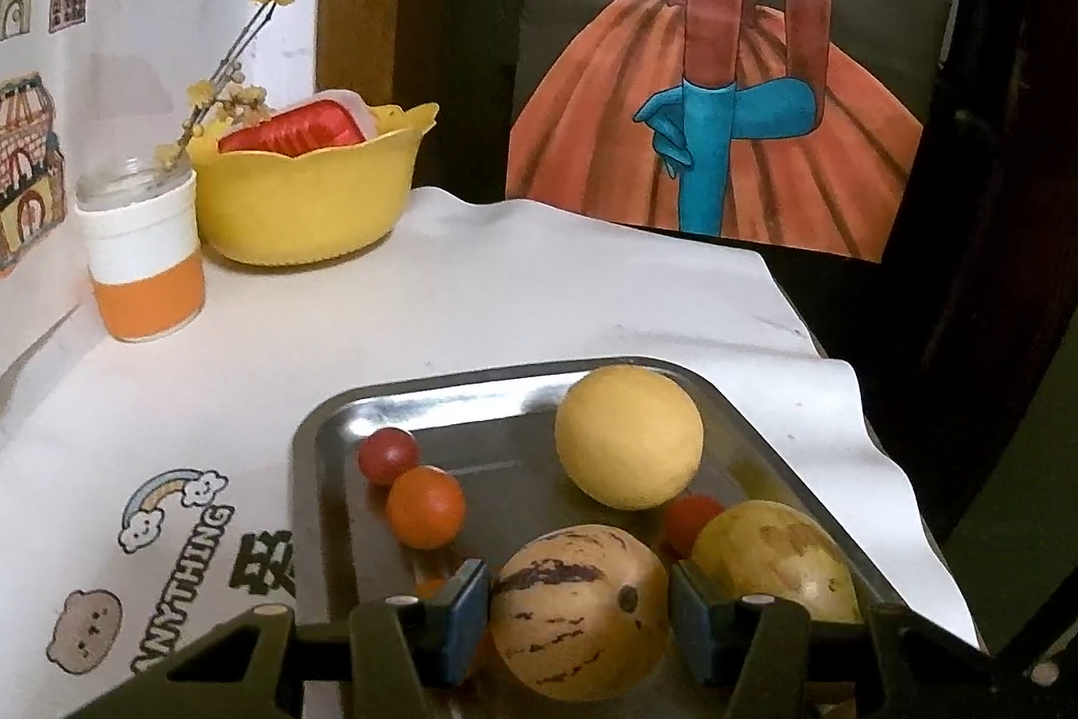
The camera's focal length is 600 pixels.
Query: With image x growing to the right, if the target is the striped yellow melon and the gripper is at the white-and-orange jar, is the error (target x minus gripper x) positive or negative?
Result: Positive.
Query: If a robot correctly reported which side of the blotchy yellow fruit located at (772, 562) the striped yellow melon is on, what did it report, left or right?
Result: Left.
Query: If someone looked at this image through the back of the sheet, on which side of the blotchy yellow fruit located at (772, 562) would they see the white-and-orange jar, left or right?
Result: Right.
